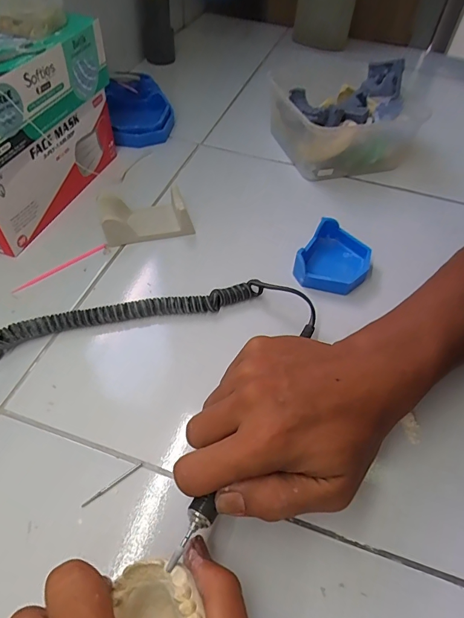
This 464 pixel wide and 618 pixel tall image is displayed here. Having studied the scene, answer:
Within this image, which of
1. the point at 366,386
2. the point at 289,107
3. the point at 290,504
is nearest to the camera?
the point at 290,504

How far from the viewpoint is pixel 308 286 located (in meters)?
0.376

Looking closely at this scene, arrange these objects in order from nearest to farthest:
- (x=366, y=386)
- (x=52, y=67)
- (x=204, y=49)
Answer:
1. (x=366, y=386)
2. (x=52, y=67)
3. (x=204, y=49)

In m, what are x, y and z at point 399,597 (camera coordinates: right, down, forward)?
(0.100, 0.171, 0.235)

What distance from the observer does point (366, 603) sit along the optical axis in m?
0.232

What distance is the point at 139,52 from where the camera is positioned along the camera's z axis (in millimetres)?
634

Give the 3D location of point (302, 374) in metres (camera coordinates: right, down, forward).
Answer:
(0.043, 0.040, 0.239)

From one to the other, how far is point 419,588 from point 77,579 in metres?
0.198

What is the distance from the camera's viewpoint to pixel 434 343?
26.3cm

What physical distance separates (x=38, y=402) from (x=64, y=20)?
1.130ft

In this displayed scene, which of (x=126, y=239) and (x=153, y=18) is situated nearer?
(x=126, y=239)

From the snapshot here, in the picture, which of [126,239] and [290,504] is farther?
[126,239]

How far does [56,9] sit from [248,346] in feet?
1.161

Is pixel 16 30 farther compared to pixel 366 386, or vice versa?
pixel 16 30

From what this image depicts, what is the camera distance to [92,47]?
37.7 centimetres

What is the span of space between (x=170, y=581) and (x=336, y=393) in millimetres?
133

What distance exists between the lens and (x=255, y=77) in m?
0.474

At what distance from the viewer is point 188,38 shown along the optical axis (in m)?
0.716

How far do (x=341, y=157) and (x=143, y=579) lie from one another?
0.451 m

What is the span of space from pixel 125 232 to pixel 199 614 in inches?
12.42

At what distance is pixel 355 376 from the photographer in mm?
244

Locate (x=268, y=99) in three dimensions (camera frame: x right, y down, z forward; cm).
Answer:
(4.5, -25.7, 48.4)

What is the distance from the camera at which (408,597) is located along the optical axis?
0.771 feet
